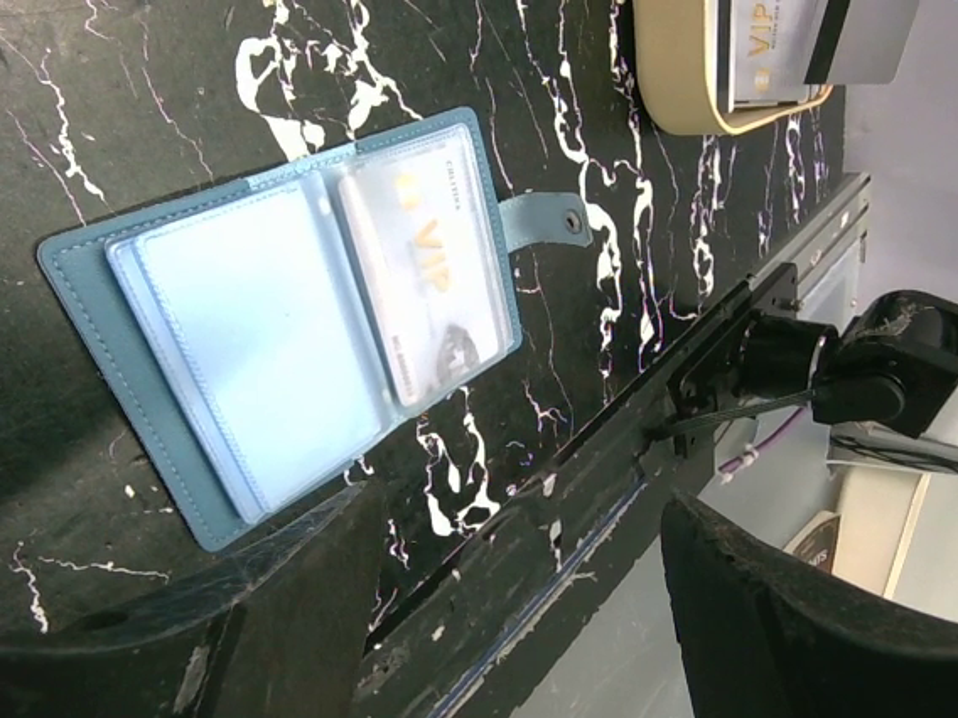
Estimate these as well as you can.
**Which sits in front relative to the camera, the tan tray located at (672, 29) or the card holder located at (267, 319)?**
The card holder.

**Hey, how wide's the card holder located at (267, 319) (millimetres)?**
98 millimetres.

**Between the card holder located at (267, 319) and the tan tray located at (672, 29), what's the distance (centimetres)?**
23 centimetres.

